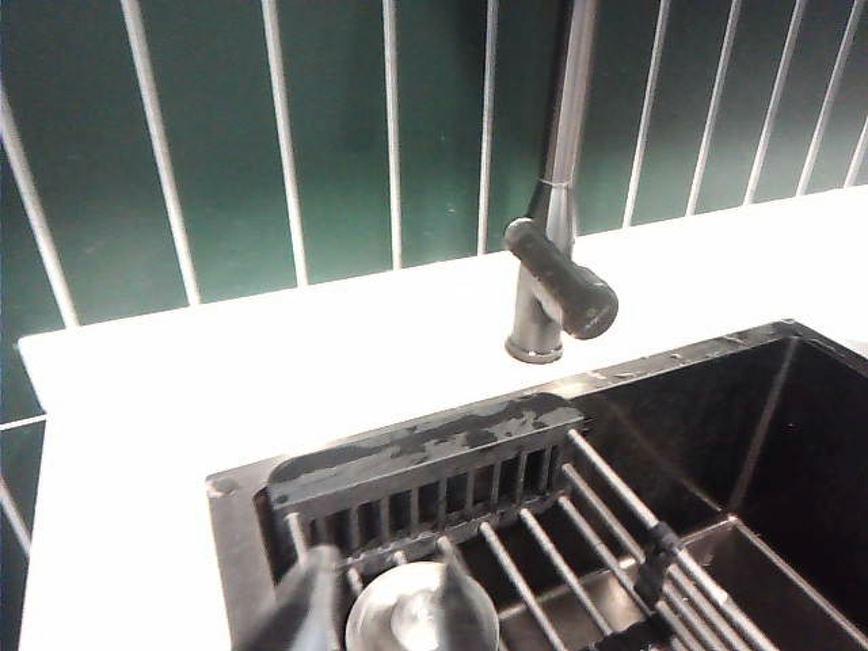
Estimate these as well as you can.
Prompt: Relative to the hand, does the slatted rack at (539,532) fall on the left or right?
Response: Right.

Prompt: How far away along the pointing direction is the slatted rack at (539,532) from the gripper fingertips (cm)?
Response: 23.9 centimetres.

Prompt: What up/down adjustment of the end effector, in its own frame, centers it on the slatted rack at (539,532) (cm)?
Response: Down by 25.0 centimetres.

